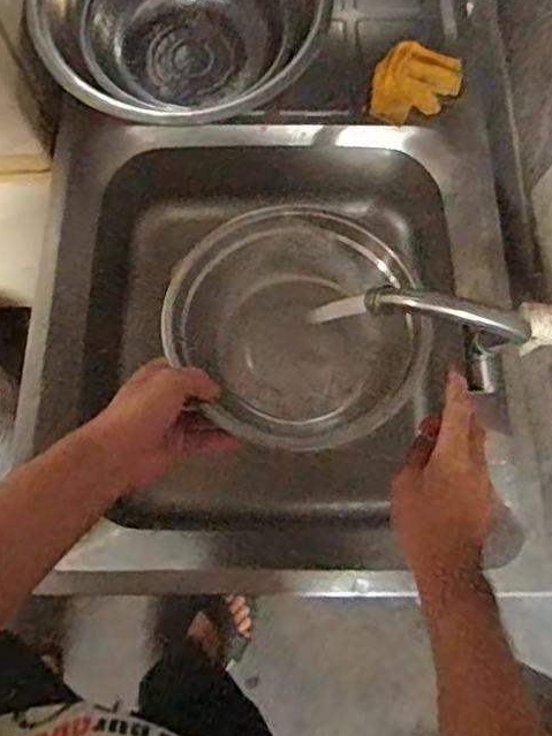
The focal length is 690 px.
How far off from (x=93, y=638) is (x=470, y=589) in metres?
1.068

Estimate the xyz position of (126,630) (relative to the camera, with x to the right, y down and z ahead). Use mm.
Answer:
(-284, 463, 1458)

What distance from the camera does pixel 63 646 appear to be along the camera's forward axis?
1.436 metres

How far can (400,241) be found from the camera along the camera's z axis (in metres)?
0.935

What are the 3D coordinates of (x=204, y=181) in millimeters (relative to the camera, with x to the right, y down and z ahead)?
(-97, -259, 902)

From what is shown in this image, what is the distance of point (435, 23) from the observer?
0.829m

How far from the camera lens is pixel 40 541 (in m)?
0.489

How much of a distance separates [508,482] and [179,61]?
614 mm

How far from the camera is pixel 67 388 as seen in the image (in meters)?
0.732

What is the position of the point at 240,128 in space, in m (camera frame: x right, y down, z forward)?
(-0.044, -0.297, 0.801)

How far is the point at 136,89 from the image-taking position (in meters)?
0.773

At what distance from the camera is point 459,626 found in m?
0.537

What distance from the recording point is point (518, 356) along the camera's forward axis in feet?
2.396

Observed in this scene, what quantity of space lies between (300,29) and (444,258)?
12.35 inches

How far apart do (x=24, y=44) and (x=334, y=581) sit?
24.66 inches

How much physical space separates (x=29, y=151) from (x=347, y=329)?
1.513 feet

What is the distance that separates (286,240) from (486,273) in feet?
0.742

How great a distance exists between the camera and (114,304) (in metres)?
0.884
